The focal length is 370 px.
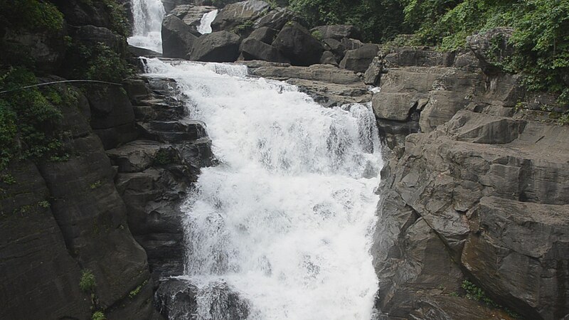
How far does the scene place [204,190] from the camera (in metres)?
12.1

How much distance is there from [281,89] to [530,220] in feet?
38.8

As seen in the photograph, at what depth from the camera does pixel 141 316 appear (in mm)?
9117

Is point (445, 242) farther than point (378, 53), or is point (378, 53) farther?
point (378, 53)

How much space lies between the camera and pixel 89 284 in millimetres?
8242

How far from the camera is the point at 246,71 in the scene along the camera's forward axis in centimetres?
2036

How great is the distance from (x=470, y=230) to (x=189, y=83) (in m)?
12.3

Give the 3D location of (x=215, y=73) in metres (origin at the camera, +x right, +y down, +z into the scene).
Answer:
(-3.52, -4.43, 19.05)

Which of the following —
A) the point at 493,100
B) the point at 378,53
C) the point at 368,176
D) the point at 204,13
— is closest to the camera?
the point at 493,100

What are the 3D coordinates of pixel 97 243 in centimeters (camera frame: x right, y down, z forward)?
(-441, 197, 874)

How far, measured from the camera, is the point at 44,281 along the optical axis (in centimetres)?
760

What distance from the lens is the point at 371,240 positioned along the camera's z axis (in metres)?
11.3

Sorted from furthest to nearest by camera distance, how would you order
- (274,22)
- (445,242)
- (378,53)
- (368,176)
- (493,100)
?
1. (274,22)
2. (378,53)
3. (368,176)
4. (493,100)
5. (445,242)

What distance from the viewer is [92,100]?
10609mm

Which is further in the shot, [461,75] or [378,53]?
[378,53]

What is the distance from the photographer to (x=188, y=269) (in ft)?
35.4

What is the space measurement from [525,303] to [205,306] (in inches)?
291

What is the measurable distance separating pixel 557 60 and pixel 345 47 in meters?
16.4

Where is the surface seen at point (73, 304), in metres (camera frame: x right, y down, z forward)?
(-4.54, 3.10, 8.00)

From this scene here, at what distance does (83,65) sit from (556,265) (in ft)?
40.7

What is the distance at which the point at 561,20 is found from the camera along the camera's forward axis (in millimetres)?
9062

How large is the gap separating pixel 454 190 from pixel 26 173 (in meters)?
9.84
